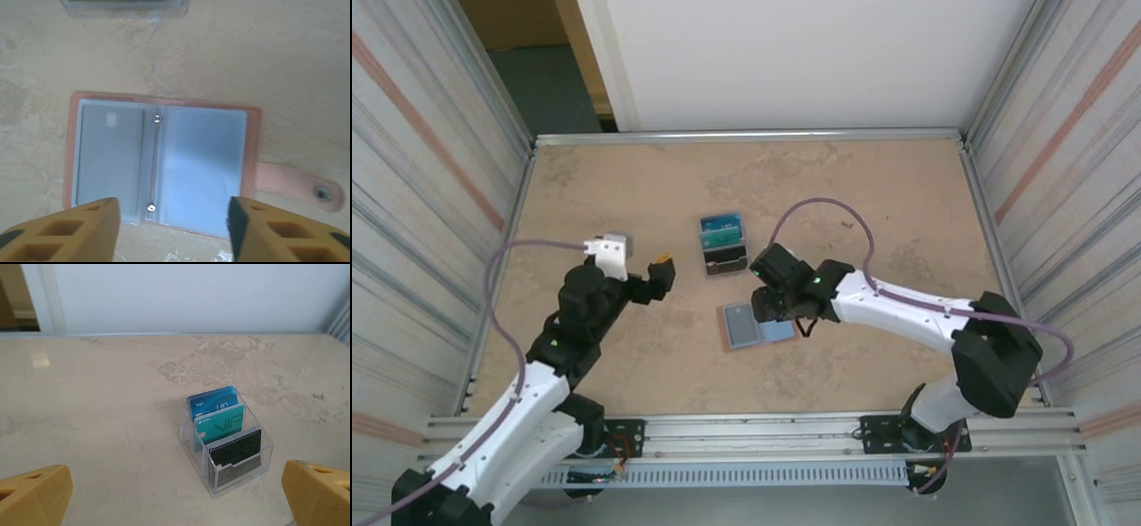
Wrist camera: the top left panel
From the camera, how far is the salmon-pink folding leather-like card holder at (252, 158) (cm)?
approximately 16.3 centimeters
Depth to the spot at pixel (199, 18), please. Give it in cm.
approximately 17.1 centimeters
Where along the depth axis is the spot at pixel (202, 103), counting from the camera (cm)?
approximately 17.2 centimeters
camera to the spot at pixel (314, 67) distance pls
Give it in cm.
approximately 15.7 centimeters
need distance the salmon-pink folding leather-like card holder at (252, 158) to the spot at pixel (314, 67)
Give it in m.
approximately 0.081 meters
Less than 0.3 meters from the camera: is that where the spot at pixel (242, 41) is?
yes
